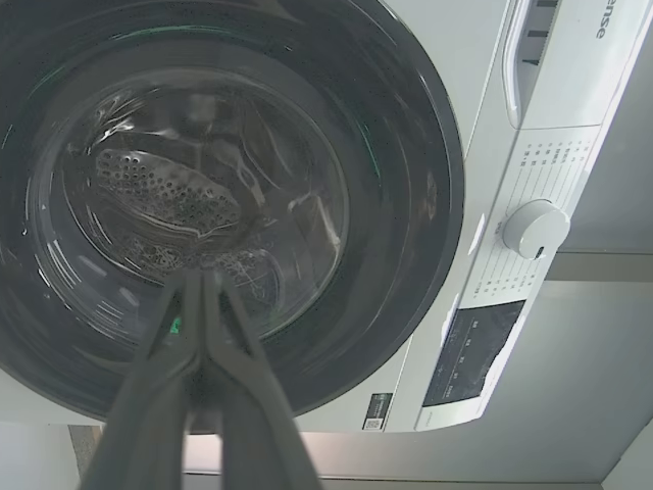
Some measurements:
(1) Depth reading at the surface at (334, 342)? Use a full sentence.
Solution: In this image, the depth of the surface at (334, 342) is roughly 21.4 inches.
(2) Quick one: the surface at (384, 28) or the surface at (18, 394), which is farther out from the camera? Use a full sentence.
Solution: When the surface at (18, 394) and the surface at (384, 28) are compared by camera distance, the farther is the surface at (18, 394).
(3) Which is closer to where the photo was taken from, the surface at (343, 143) or the surface at (29, 76)? Use a full sentence.
Solution: Depth-wise, of the surface at (343, 143) and the surface at (29, 76), the nearer is the surface at (29, 76).
(4) Let me know whether the surface at (352, 191) is farther from the camera than 26 inches. (yes/no)
Solution: no
(5) What's the depth of the surface at (183, 8) in this frame? Use a full sentence.
Solution: From the viewpoint of this photo, the surface at (183, 8) is 14.1 inches away.
